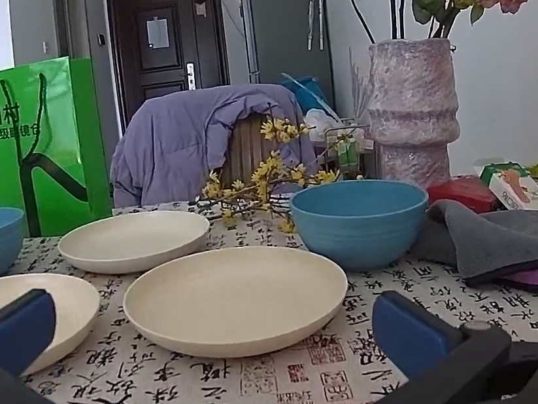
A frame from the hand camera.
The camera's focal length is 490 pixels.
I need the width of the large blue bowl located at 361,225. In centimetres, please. My estimate is 12.5 centimetres.
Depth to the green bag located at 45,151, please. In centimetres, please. It's roughly 71.3 centimetres from the lens.
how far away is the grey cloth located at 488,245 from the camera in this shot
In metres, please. 0.390 metres, roughly.
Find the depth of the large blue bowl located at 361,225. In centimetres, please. Around 43.6 centimetres.
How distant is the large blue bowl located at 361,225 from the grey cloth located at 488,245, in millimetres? Around 123 millimetres.
